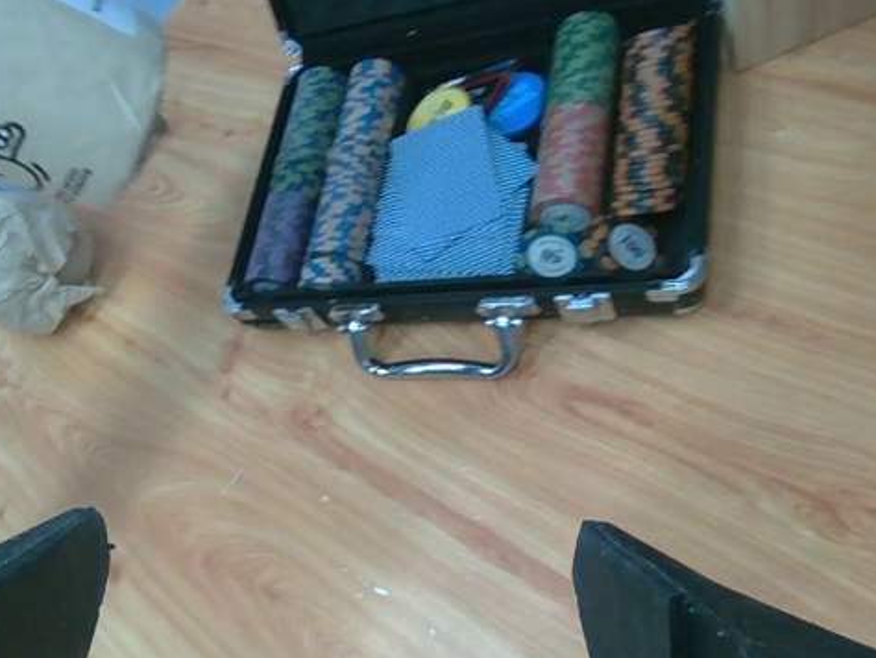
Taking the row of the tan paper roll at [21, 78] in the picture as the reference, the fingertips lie below it.
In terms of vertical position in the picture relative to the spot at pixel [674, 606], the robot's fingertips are further up.
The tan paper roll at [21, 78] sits 31.5 cm from the gripper's fingertips.
